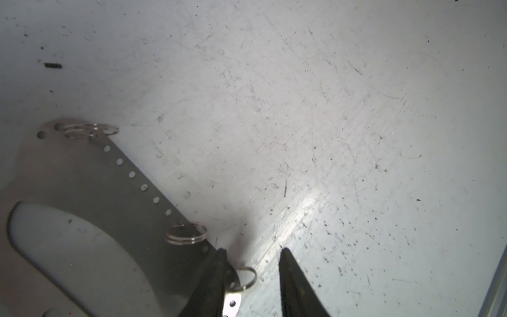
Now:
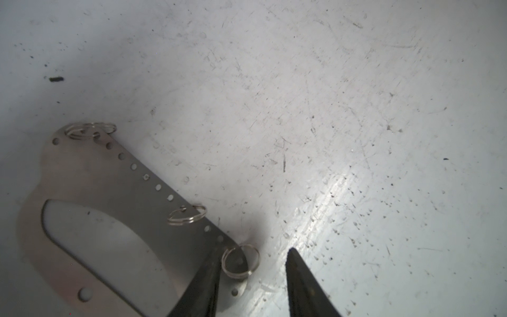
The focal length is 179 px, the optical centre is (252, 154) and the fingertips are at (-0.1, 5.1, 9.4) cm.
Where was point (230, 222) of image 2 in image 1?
[228, 243]
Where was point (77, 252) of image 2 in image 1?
[49, 267]
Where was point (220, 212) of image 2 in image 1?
[219, 232]
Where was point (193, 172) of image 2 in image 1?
[195, 188]
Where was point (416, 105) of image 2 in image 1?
[399, 149]
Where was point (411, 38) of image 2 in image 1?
[399, 91]
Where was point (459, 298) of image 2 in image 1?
out of view
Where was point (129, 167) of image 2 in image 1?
[127, 174]
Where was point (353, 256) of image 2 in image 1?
[339, 284]
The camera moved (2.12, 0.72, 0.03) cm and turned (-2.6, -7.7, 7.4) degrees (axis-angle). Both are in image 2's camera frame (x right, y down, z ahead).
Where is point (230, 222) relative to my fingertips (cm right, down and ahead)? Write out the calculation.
Same point in image 1: (228, 243)
Lens distortion: small
Corrected for the turn = (228, 243) rotated by (2.6, 7.7, -7.4) degrees = (263, 233)
Disparity in x = 263 - 230 = 33 px
Pixels from centre = 263 - 252 = 11 px
Depth = (focal length * move right - pixels from centre * move ahead) / disparity = (179 * 2.12 - 11 * 0.03) / 33 = (379.48 - 0.33) / 33 = 379.15 / 33 = 11.5 cm
Right of the camera: about -1.4 cm
Down from the camera: about 4.1 cm
Offset = (right, down, depth) - fingertips = (-1.4, 4.1, 11.5) - (-0.1, 5.1, 9.4) = (-1.3, -1.0, 2.1) cm
Between the fingers? no
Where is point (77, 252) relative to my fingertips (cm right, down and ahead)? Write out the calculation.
Same point in image 1: (49, 267)
Lens distortion: small
Corrected for the turn = (49, 267) rotated by (2.6, 7.7, -7.4) degrees = (114, 263)
Disparity in x = 114 - 77 = 37 px
Pixels from centre = 114 - 252 = -138 px
Depth = (focal length * move right - pixels from centre * move ahead) / disparity = (179 * 2.12 - (-138) * 0.03) / 37 = (379.48 - (-4.14)) / 37 = 383.62 / 37 = 10.4 cm
Right of the camera: about -10.2 cm
Down from the camera: about 5.4 cm
Offset = (right, down, depth) - fingertips = (-10.2, 5.4, 10.4) - (-0.1, 5.1, 9.4) = (-10.1, 0.3, 1.0) cm
Between the fingers? no
